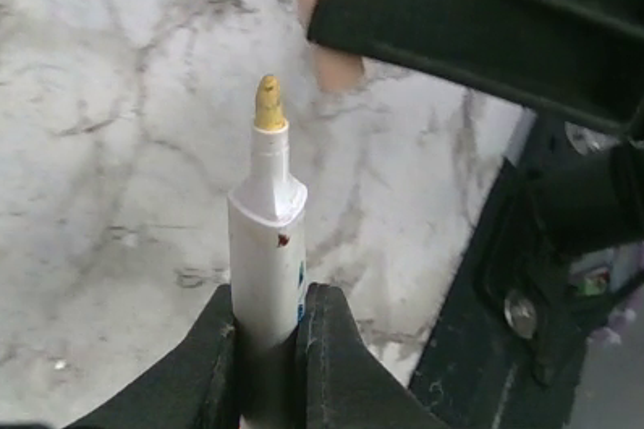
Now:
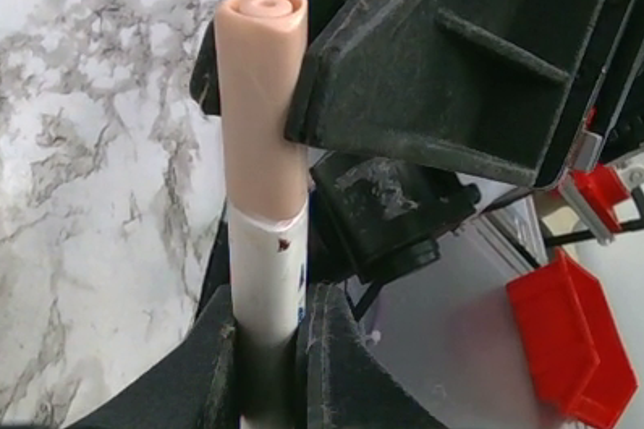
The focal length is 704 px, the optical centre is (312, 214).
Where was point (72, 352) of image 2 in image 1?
[363, 238]
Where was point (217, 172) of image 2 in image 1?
[508, 109]
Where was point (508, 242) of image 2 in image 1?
out of view
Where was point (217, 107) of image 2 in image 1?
moved
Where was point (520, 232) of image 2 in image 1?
out of view
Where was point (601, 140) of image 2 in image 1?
moved
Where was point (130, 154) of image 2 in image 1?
hidden
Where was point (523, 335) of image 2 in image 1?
out of view
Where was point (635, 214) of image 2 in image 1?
out of view
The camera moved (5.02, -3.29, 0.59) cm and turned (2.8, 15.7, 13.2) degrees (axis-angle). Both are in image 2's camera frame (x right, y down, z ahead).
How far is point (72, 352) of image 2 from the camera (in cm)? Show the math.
In image 1: (363, 238)
Lens distortion: small
Corrected for the turn = (363, 238) rotated by (-2.8, -15.7, -13.2) degrees = (178, 283)
Disparity in x = 178 - 72 = 106 px
Pixels from centre = 178 - 312 = -134 px
Depth = (focal length * move right - pixels from centre * move ahead) / disparity = (704 * 5.02 - (-134) * 0.59) / 106 = (3534.08 - (-79.06)) / 106 = 3613.14 / 106 = 34.1 cm
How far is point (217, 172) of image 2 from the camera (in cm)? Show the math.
In image 1: (508, 109)
Lens distortion: small
Corrected for the turn = (508, 109) rotated by (-2.8, -15.7, -13.2) degrees = (287, 128)
Disparity in x = 287 - 217 = 70 px
Pixels from centre = 287 - 312 = -25 px
Depth = (focal length * move right - pixels from centre * move ahead) / disparity = (704 * 5.02 - (-25) * 0.59) / 70 = (3534.08 - (-14.75)) / 70 = 3548.83 / 70 = 50.7 cm
